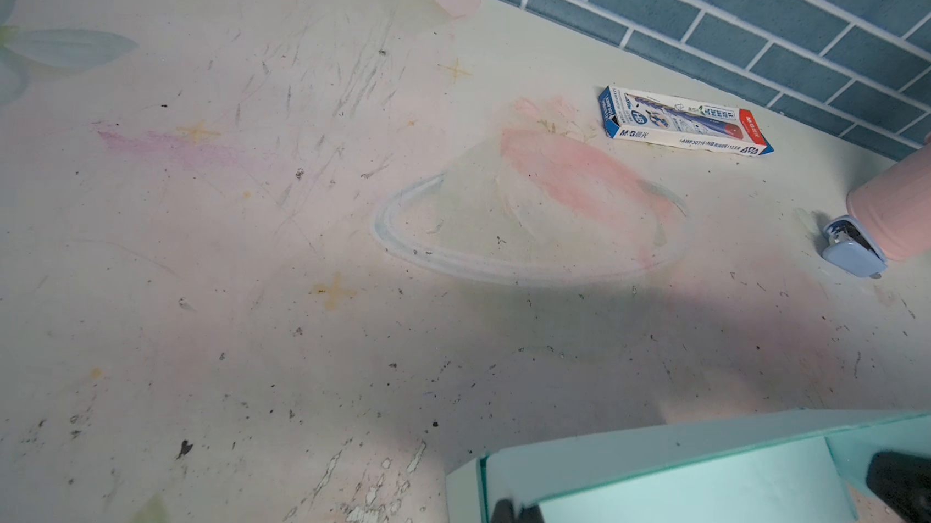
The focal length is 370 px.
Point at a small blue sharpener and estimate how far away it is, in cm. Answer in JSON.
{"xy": [852, 250], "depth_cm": 36.1}
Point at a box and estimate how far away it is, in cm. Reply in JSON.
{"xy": [654, 117], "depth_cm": 36.1}
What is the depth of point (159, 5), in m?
0.271
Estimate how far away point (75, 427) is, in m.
0.174
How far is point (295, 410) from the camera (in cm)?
20.1
